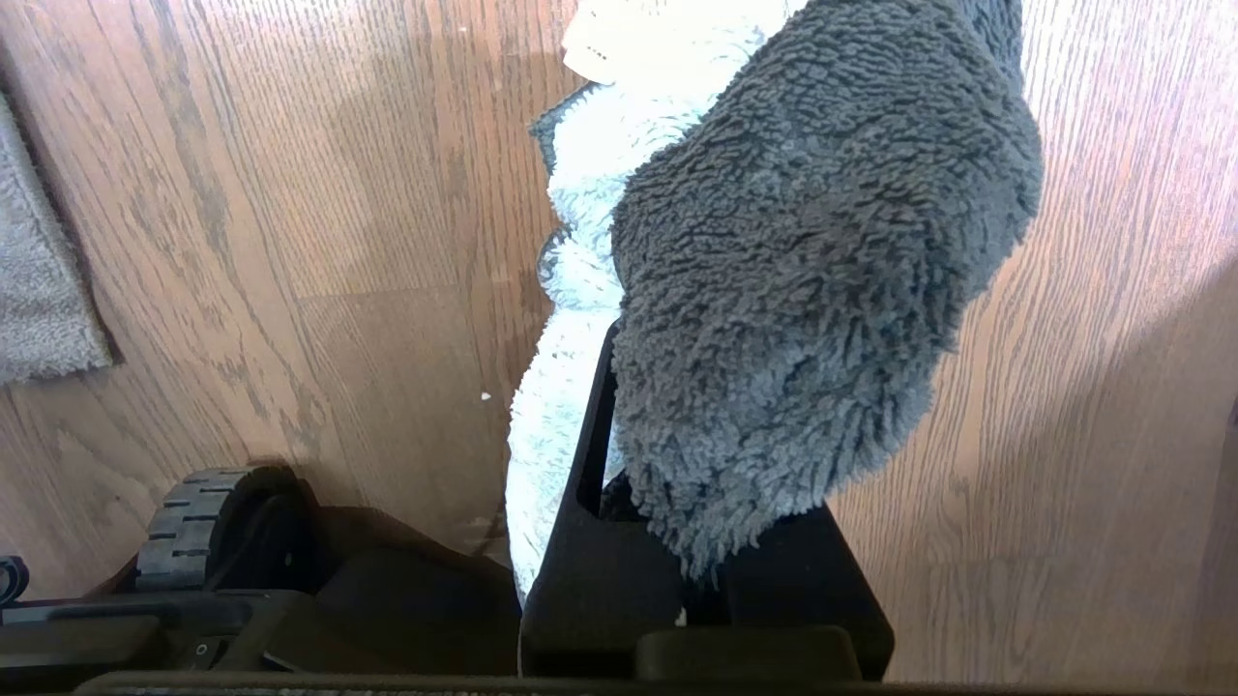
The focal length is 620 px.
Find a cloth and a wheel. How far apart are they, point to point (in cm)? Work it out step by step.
Cloth: pixel (53, 344), depth ~ 46.6 cm
Wheel: pixel (229, 523), depth ~ 44.8 cm
Offset in the image plane ~ 19.5 cm
Depth offset = 46.6 - 44.8 = 1.8 cm
Distance = sqrt(offset in the image plane**2 + depth offset**2) = sqrt(19.5**2 + 1.8**2) = 19.6 cm
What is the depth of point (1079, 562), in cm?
59.1
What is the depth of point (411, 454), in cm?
53.2
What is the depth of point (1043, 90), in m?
0.42
